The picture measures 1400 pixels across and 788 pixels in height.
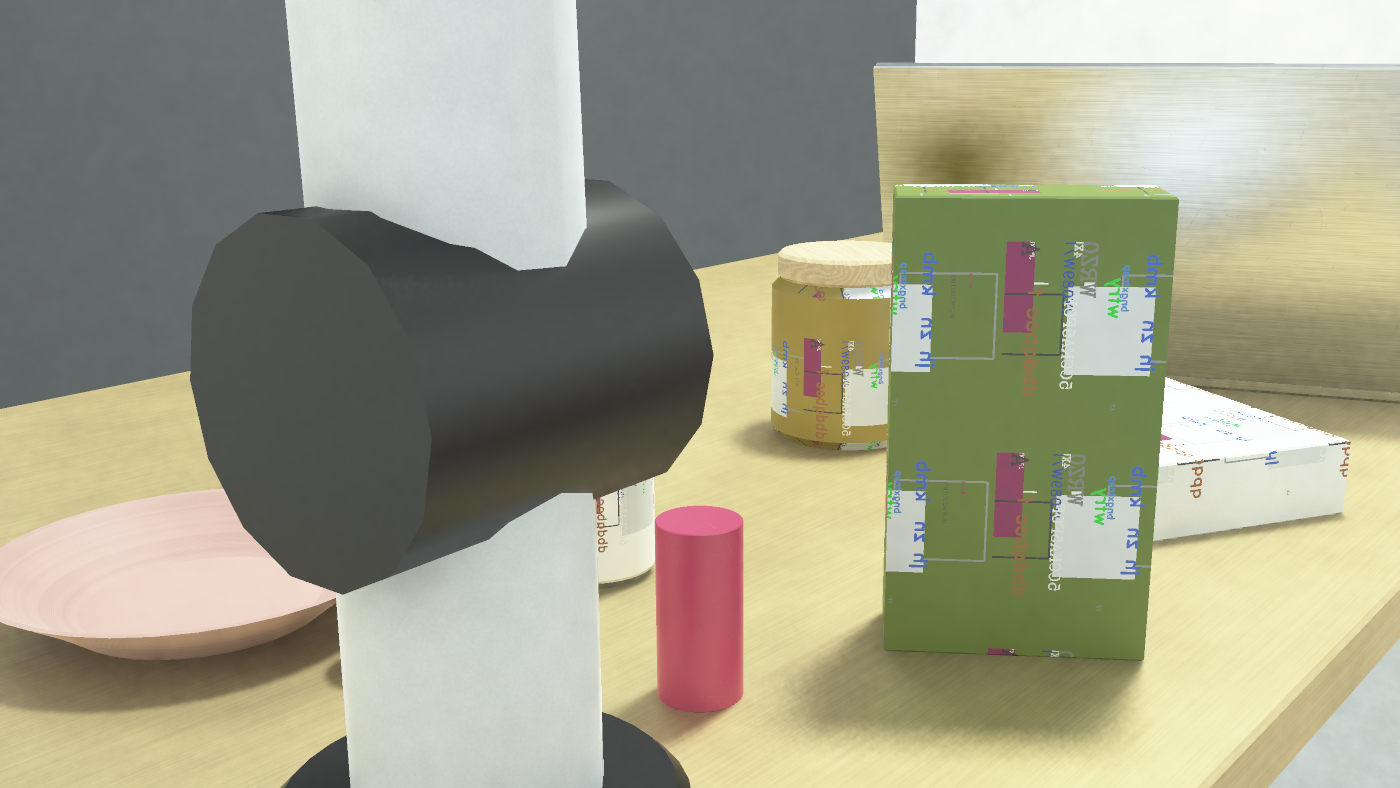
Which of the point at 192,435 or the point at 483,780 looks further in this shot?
the point at 192,435

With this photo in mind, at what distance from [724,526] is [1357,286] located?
549mm

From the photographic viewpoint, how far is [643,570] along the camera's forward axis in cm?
61.0

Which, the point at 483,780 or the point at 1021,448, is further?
the point at 1021,448

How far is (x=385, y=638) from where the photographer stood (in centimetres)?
33.6

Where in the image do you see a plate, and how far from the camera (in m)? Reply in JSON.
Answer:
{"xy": [154, 581], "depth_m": 0.605}

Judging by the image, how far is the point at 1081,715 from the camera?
490 millimetres

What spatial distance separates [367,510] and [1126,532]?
12.30 inches

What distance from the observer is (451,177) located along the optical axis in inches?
12.08

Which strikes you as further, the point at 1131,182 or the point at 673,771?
the point at 1131,182

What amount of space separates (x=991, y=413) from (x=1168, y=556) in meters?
0.173

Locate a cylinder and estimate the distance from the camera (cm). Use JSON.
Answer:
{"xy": [699, 607], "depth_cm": 48.4}

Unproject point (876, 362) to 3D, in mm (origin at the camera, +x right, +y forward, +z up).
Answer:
(97, 782, 17)

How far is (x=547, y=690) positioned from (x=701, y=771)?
12.6 cm

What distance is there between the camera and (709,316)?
3.848 ft

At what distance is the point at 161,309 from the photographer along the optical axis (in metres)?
2.866

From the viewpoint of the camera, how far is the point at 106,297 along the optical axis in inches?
111.39

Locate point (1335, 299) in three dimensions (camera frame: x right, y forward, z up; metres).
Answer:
(0.387, 0.867, 0.058)

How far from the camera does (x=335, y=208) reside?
315 mm
